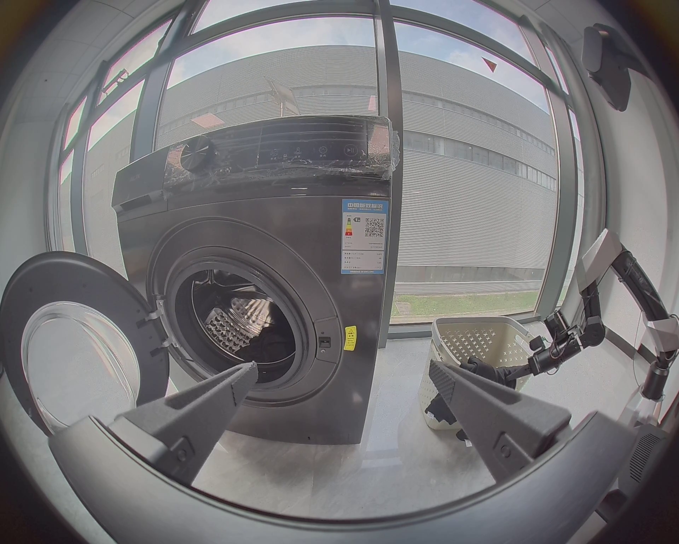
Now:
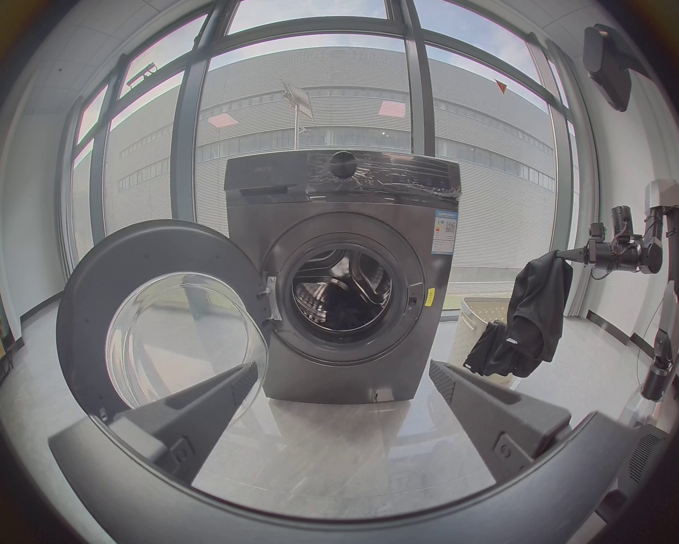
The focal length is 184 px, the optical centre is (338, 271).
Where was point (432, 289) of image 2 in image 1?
[351, 327]
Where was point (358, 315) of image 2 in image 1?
[284, 344]
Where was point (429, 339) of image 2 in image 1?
[362, 387]
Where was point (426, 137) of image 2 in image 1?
[390, 117]
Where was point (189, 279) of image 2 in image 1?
[64, 308]
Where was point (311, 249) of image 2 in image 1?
[182, 269]
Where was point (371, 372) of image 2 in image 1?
[292, 416]
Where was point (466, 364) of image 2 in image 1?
[429, 410]
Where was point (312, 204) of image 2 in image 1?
[173, 213]
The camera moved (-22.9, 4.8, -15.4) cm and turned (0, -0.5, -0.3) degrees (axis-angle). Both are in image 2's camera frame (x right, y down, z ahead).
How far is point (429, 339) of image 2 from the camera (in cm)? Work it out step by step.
In image 1: (362, 387)
Lens distortion: too large to triangulate
Depth ≈ 52.1 cm
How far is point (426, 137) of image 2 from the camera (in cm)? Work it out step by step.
In image 1: (390, 117)
Lens distortion: too large to triangulate
Depth ≈ 77.5 cm
